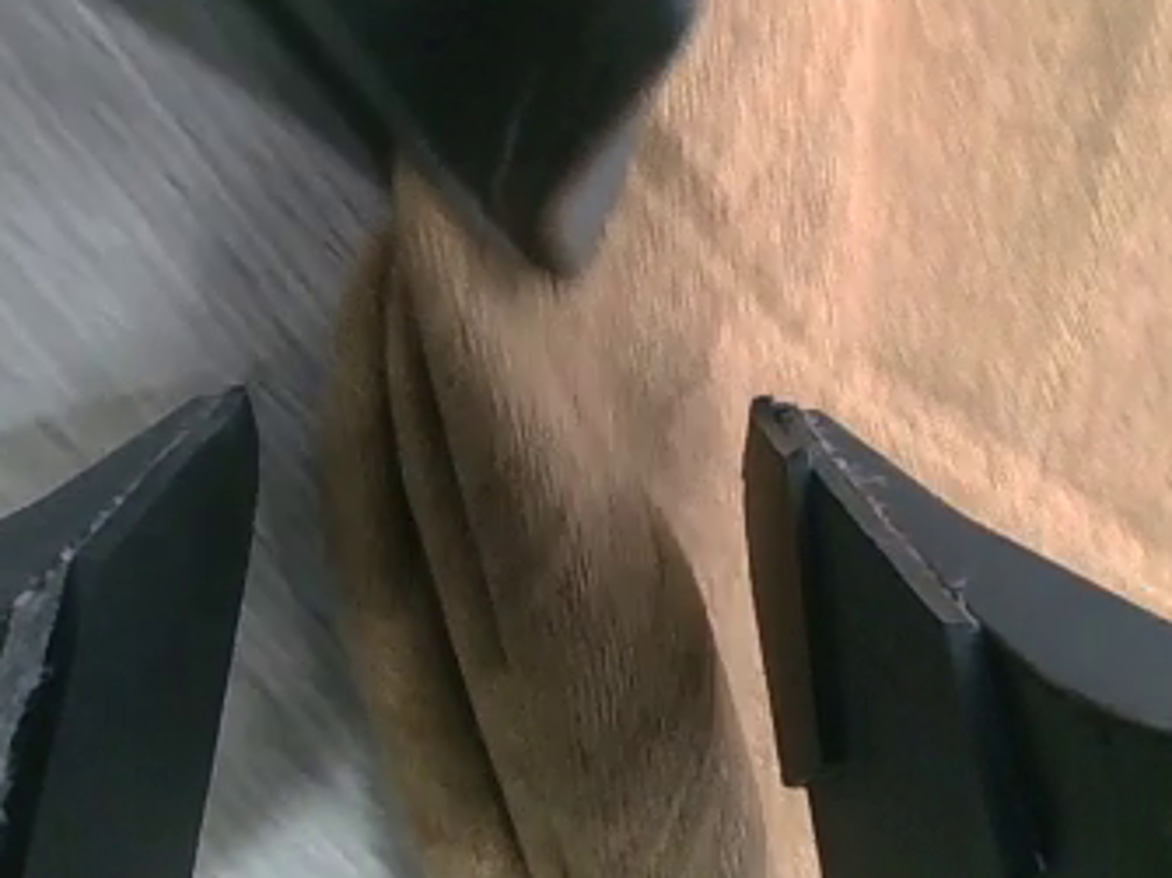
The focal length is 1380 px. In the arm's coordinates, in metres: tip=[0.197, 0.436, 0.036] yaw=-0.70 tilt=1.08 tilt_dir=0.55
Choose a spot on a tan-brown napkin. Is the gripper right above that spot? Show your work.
Tan-brown napkin: at (1089, 162)
Spot straight below the gripper: (476, 446)
Offset right in the image ≈ 0.123 m
Offset up in the image ≈ 0.047 m
Image right, in the arm's axes = (cos(yaw), sin(yaw)) = (cos(-0.70), sin(-0.70)) = (0.765, -0.644)
Image up, in the arm's axes = (-sin(yaw), cos(yaw)) = (0.644, 0.765)
Move = offset right · image right + offset up · image up = 0.123 · (0.765, -0.644) + 0.047 · (0.644, 0.765) = (0.124, -0.043) m
Goal = tip + move = (0.197, 0.436) + (0.124, -0.043) = (0.321, 0.393) m
Length of the move = √(0.124² + (-0.043)²) = 0.131 m
Lined up (within 0.02 m)? 0.131 ≥ 0.02, so no
